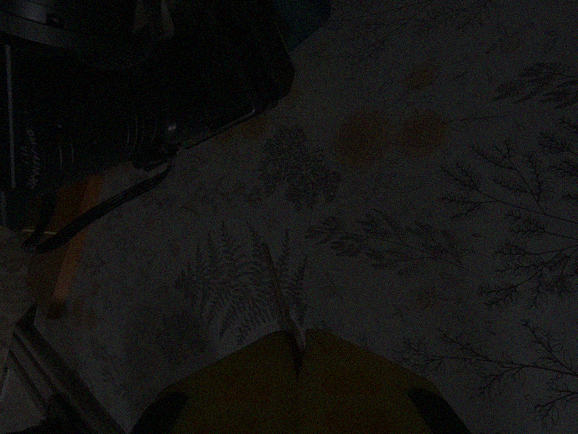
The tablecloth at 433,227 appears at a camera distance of 8 inches.
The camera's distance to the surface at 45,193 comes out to 5 inches.
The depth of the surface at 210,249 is 12 inches.
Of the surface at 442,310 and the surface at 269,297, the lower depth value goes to the surface at 442,310.
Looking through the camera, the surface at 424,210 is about 8 inches away.
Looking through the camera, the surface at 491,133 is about 8 inches away.
